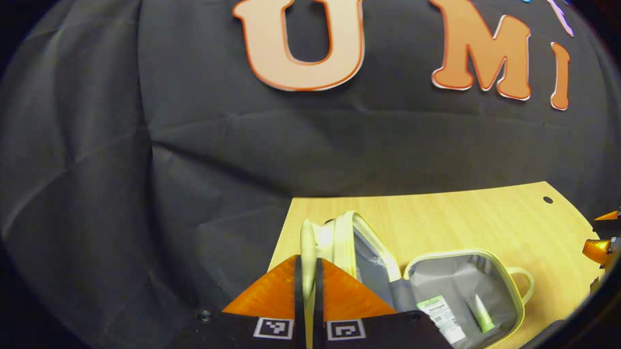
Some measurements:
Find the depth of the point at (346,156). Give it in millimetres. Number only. 613
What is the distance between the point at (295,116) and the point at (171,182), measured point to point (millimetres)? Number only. 434
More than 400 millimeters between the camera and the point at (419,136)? Yes
